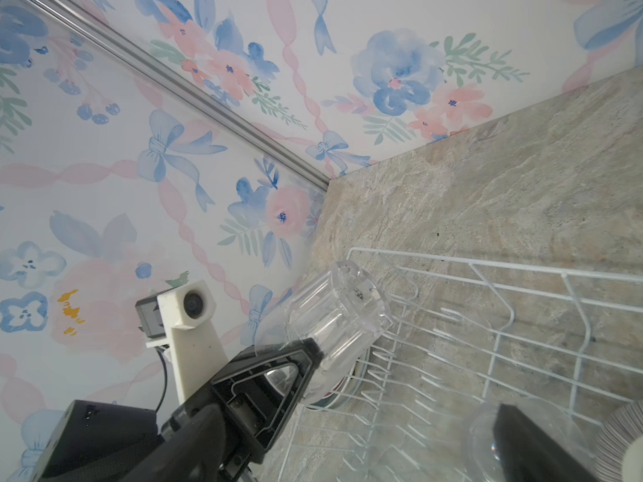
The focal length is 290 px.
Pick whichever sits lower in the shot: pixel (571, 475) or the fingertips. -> In the shot, pixel (571, 475) appears lower than the fingertips.
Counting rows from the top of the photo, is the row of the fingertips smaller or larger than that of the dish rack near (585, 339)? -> The row number is larger for the fingertips.
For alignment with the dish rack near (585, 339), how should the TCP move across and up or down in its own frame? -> It's 0.233 m to the right and 0.114 m down.
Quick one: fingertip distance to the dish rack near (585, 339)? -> Something like 0.306 m.
